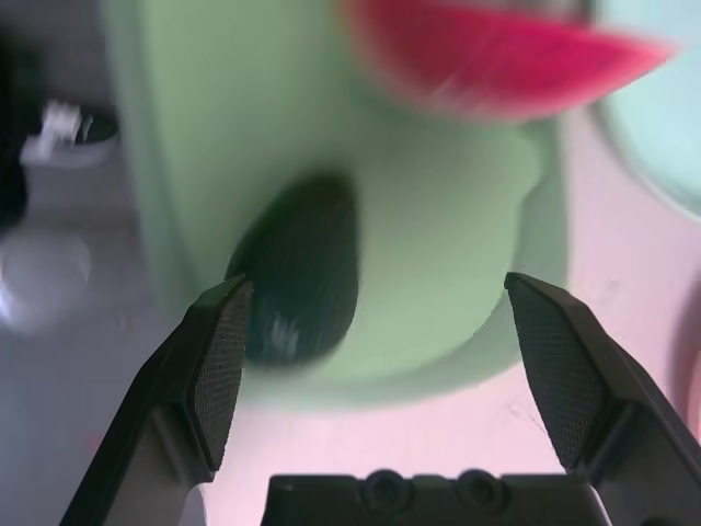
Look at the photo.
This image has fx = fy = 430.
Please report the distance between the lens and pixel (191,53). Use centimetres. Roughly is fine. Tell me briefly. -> Pixel (191,53) is at a depth of 21 centimetres.
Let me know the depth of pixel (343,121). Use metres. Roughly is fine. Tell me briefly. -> Seen from the camera, pixel (343,121) lies at a depth of 0.21 metres.
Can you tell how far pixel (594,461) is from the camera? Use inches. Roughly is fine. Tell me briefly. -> The distance from the camera to pixel (594,461) is 3 inches.
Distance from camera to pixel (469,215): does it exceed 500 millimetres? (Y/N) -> N.
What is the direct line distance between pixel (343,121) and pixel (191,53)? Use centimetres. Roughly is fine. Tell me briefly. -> The 3D distance between pixel (343,121) and pixel (191,53) comes to 8 centimetres.
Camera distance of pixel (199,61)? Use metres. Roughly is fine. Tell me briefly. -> The range from the camera to pixel (199,61) is 0.21 metres.
